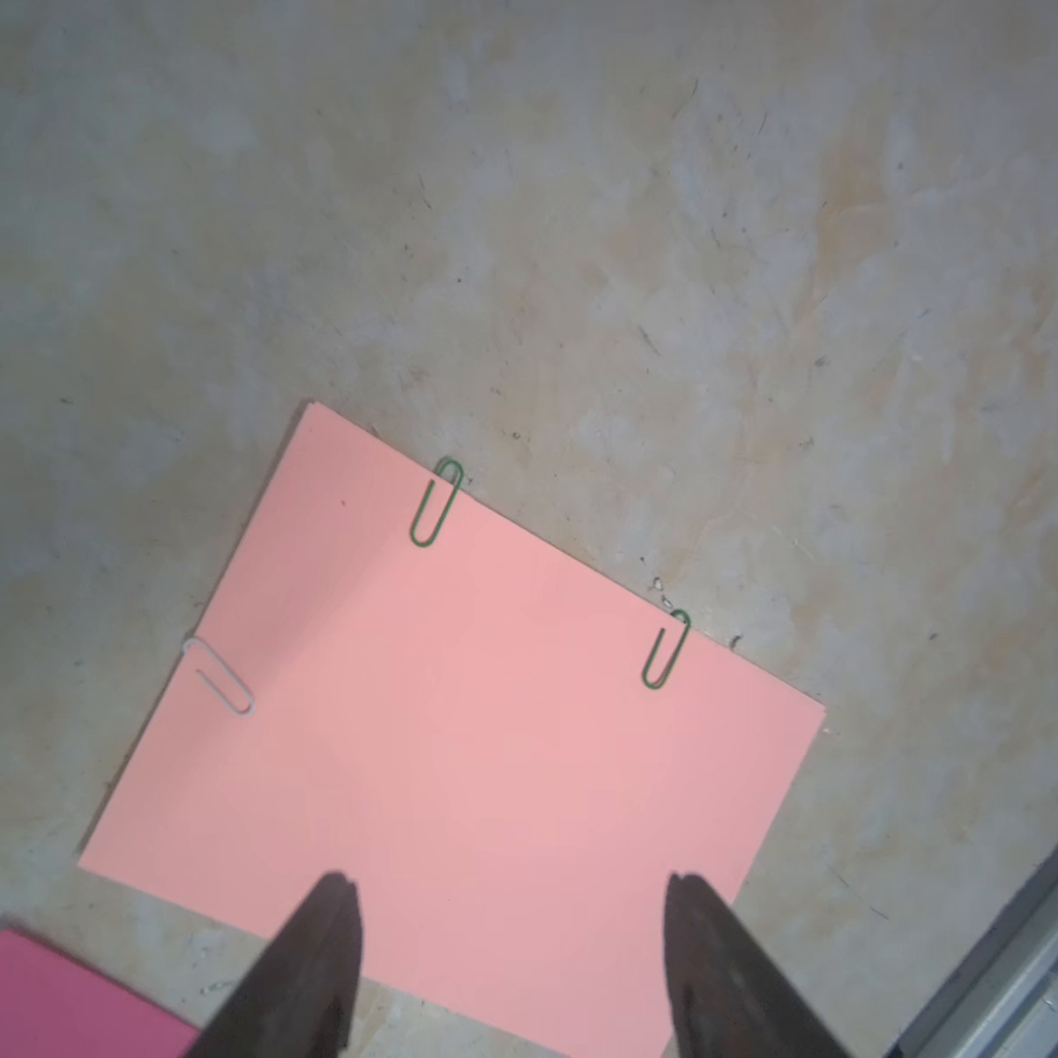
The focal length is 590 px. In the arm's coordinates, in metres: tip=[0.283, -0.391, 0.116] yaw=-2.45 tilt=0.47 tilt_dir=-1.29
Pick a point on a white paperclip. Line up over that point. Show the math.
White paperclip: pixel (223, 678)
Where the gripper would land: (436, 716)
Gap right in the picture ≈ -0.064 m
Gap up in the picture ≈ 0.014 m
Picture right, in the arm's axes = (cos(yaw), sin(yaw)) = (cos(-2.45), sin(-2.45)) = (-0.770, -0.638)
Picture up, in the arm's axes = (-sin(yaw), cos(yaw)) = (0.638, -0.770)
Move = gap right * picture right + gap up * picture up = -0.064 * (-0.770, -0.638) + 0.014 * (0.638, -0.770) = (0.058, 0.030) m
Goal = tip + move = (0.283, -0.391) + (0.058, 0.030) = (0.341, -0.361) m
Length of the move = sqrt(0.058^2 + 0.030^2) = 0.065 m
Lined up before the move (within 0.02 m)? 0.065 >= 0.02, so no
